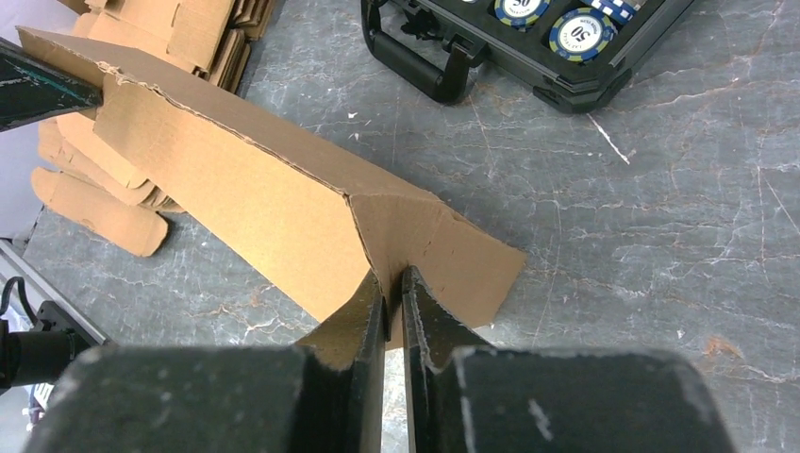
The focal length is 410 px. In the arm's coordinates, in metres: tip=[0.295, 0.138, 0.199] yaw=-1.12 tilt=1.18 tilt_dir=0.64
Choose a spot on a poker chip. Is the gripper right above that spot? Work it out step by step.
Poker chip: at (584, 30)
Where the gripper would land: (497, 304)
Gap right in the picture ~ 0.081 m
Gap up in the picture ~ 0.179 m
Picture right, in the arm's axes = (cos(yaw), sin(yaw)) = (cos(-1.12), sin(-1.12)) = (0.436, -0.900)
Picture up, in the arm's axes = (-sin(yaw), cos(yaw)) = (0.900, 0.436)
Move = gap right * picture right + gap up * picture up = 0.081 * (0.436, -0.900) + 0.179 * (0.900, 0.436) = (0.196, 0.005) m
Goal = tip + move = (0.295, 0.138) + (0.196, 0.005) = (0.491, 0.143) m
Distance to move = sqrt(0.196**2 + 0.005**2) = 0.196 m
Lined up (within 0.02 m)? 0.196 >= 0.02, so no
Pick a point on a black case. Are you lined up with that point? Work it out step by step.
Black case: at (575, 87)
Where the gripper would land: (497, 304)
Gap right in the picture ~ 0.072 m
Gap up in the picture ~ 0.136 m
Picture right, in the arm's axes = (cos(yaw), sin(yaw)) = (cos(-1.12), sin(-1.12)) = (0.436, -0.900)
Picture up, in the arm's axes = (-sin(yaw), cos(yaw)) = (0.900, 0.436)
Move = gap right * picture right + gap up * picture up = 0.072 * (0.436, -0.900) + 0.136 * (0.900, 0.436) = (0.154, -0.006) m
Goal = tip + move = (0.295, 0.138) + (0.154, -0.006) = (0.449, 0.132) m
Distance to move = sqrt(0.154**2 + (-0.006)**2) = 0.154 m
Lined up (within 0.02 m)? 0.154 >= 0.02, so no
